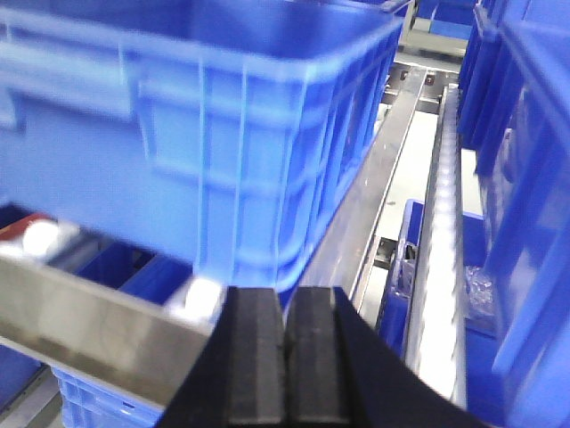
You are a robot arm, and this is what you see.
A straight line from the steel shelf rail @ 81,312 to the ribbed blue box @ 223,134 would be 15 cm long.
The picture puts the steel shelf rail @ 81,312 at a depth of 29 cm.
The camera sees the ribbed blue box @ 223,134 at a depth of 26 cm.
The range offset of the spot at pixel 44,375 beyond the spot at pixel 496,211 is 39 cm.
In this image, the depth of the spot at pixel 65,67 is roughly 26 cm.
The z-distance from the camera to the spot at pixel 330,323 is 10 cm.
